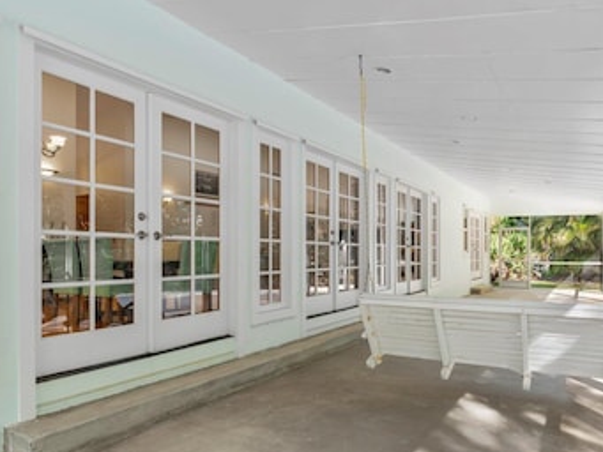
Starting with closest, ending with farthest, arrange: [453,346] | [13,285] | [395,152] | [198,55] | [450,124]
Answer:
[13,285], [453,346], [198,55], [450,124], [395,152]

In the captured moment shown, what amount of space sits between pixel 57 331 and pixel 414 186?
21.6 feet

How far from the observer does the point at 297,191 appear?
5.26 meters

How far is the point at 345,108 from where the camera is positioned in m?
5.88

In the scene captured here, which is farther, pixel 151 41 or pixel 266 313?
pixel 266 313

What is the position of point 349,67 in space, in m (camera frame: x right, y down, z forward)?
(0.44, -1.40, 4.45)

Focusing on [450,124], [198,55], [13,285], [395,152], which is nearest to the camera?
[13,285]

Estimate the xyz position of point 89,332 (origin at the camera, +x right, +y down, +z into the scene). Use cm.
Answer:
(-135, 69, 313)

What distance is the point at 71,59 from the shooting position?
10.2 ft

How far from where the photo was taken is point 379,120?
621 centimetres

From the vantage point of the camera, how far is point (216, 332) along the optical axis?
4.19m

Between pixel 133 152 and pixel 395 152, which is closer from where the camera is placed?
pixel 133 152

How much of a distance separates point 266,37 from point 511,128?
3.41 m

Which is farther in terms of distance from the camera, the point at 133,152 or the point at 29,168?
the point at 133,152

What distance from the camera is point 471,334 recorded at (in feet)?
10.2

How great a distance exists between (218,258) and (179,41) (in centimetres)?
174

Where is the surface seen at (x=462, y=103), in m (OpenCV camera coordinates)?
(1.70, -1.27, 5.11)

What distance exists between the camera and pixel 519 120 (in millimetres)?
5511

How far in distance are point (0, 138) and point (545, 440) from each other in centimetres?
348

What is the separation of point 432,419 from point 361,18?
2773 millimetres

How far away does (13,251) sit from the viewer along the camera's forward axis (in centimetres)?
268

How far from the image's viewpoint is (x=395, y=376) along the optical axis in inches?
169

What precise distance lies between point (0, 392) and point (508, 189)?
463 inches
